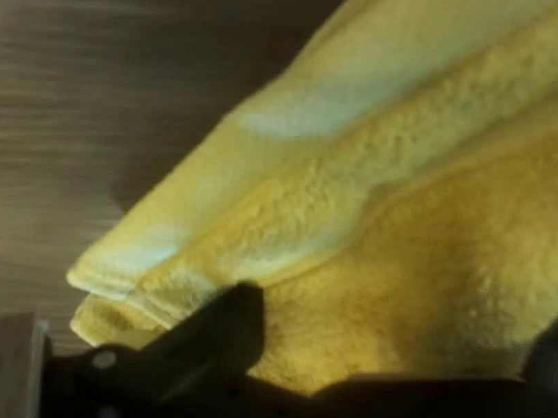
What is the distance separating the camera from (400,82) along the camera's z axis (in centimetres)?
10.3

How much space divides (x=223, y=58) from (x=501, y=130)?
6.1 cm

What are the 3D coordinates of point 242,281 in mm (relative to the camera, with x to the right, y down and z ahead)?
(-10, 19, 135)

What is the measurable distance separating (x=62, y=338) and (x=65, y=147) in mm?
78

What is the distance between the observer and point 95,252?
14.1cm

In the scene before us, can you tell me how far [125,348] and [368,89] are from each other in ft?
0.239

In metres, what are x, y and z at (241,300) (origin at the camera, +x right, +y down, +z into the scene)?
(-0.009, 0.023, 0.128)

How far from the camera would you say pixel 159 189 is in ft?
0.416

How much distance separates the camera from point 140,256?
0.139 metres

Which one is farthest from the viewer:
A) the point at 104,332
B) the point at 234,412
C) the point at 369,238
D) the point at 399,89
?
the point at 104,332

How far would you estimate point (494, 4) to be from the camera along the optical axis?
0.298 ft

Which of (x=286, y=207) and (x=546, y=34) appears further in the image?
(x=286, y=207)

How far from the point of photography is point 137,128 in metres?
0.119

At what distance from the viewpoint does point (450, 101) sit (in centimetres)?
10.3

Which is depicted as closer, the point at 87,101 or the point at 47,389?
the point at 47,389

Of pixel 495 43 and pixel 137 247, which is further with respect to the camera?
pixel 137 247

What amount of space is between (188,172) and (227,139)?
0.047 ft

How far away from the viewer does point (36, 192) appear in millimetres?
133

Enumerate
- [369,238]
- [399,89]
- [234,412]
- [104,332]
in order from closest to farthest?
[234,412], [399,89], [369,238], [104,332]

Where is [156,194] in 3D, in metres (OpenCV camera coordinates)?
(-0.031, -0.004, 0.128)

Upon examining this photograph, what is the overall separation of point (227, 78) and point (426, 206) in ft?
0.178

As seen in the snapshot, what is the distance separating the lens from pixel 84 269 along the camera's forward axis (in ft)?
0.474

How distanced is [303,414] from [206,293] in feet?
0.204
